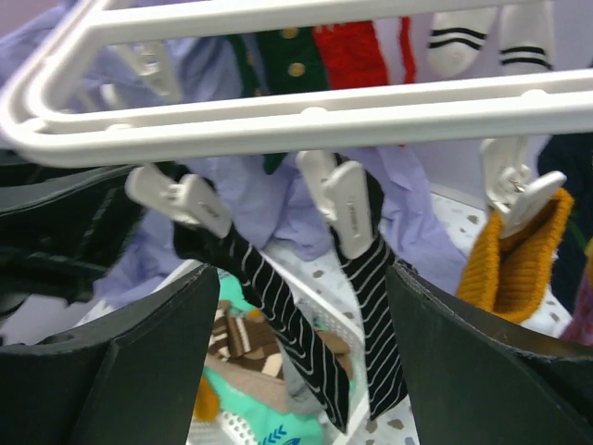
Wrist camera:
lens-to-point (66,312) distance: 0.686 m
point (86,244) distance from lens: 0.208 m
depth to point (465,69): 0.472 m
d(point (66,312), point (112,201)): 0.617 m
